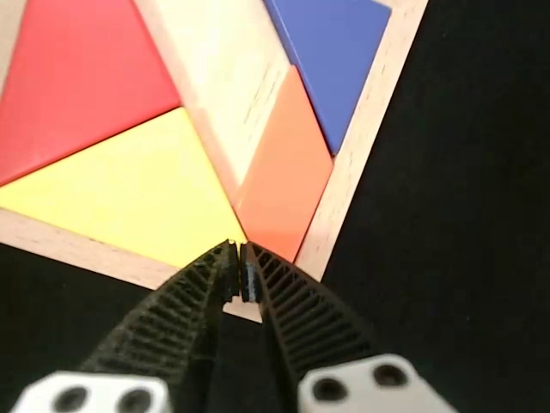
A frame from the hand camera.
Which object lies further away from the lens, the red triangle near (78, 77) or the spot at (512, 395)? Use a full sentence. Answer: Of the red triangle near (78, 77) and the spot at (512, 395), the more remote from the camera is the spot at (512, 395).
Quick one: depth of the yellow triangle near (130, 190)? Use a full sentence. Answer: The distance from the camera to the yellow triangle near (130, 190) is 131 mm.
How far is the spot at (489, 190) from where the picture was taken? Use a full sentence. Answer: The distance from the camera to the spot at (489, 190) comes out to 143 mm.
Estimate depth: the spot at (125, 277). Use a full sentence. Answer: The spot at (125, 277) is at a depth of 136 mm.
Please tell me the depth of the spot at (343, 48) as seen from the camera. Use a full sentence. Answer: Seen from the camera, the spot at (343, 48) lies at a depth of 131 mm.
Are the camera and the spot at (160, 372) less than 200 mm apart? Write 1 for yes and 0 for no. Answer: 1
